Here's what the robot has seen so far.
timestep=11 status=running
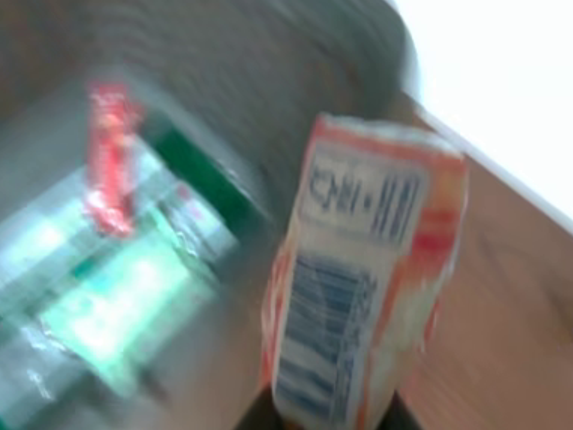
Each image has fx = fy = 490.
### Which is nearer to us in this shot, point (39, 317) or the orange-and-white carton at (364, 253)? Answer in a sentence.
The nearer one is the orange-and-white carton at (364, 253).

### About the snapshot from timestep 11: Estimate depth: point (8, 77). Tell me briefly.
Close to 48.5 cm.

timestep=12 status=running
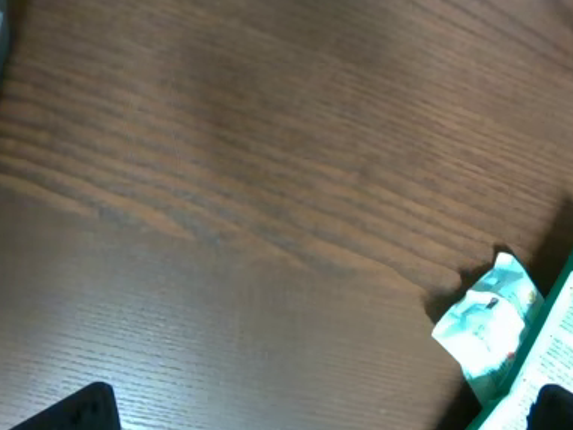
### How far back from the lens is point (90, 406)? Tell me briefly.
Roughly 9.0 cm.

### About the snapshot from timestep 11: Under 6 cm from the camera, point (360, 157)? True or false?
false

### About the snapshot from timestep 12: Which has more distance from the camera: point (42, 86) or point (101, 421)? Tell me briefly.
Point (42, 86), by depth.

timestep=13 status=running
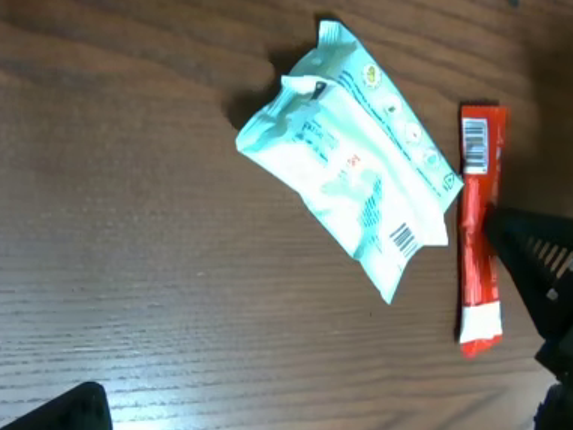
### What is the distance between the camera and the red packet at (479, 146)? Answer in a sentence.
Its depth is about 29.5 cm.

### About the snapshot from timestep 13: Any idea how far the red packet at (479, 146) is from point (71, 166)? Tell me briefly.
Close to 22.5 cm.

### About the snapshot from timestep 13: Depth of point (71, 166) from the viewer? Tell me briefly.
Somewhere near 21.6 cm.

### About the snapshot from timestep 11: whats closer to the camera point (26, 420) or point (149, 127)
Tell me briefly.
Point (26, 420).

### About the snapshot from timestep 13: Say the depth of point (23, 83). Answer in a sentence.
It's 20.6 cm away.

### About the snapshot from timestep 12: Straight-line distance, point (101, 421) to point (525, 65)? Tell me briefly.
Around 37.1 cm, point to point.

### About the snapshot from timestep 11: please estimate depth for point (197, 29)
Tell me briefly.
About 51.6 cm from the camera.

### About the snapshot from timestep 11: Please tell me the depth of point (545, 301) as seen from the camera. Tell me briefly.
57.2 cm, roughly.

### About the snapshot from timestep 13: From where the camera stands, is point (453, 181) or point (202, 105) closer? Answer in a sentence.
Point (202, 105) is closer.

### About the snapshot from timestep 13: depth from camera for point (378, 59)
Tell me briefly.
About 26.5 cm from the camera.

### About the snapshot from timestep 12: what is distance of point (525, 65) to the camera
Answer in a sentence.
Its depth is about 35.7 cm.

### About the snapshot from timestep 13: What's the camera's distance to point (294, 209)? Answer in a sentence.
I'd estimate 25.7 cm.

